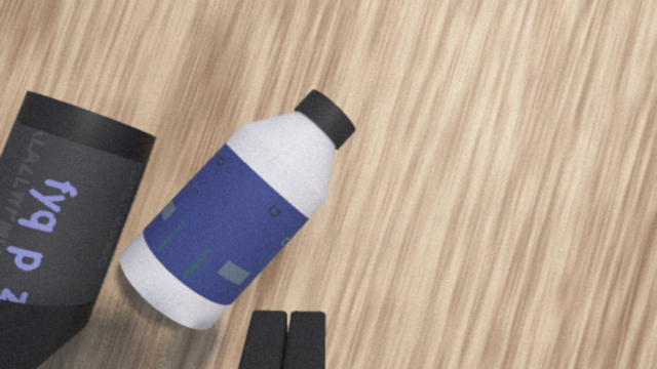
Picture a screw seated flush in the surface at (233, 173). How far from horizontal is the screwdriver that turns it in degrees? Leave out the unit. 71
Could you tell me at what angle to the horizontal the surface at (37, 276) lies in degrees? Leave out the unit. 34
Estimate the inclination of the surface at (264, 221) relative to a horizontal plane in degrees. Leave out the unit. 32
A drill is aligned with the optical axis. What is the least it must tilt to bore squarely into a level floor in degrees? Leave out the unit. 4
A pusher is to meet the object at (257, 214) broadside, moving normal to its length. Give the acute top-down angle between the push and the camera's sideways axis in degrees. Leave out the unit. 41
